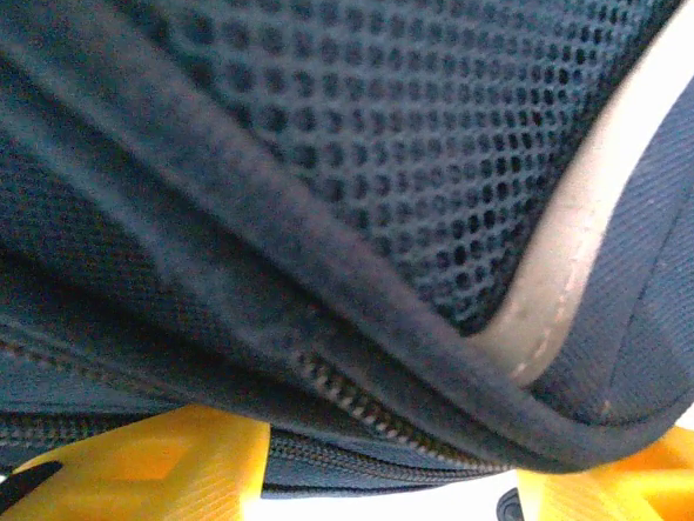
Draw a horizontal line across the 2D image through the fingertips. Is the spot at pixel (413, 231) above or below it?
above
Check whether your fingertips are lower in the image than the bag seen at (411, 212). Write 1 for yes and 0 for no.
1
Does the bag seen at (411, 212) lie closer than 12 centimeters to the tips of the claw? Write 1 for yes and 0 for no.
1
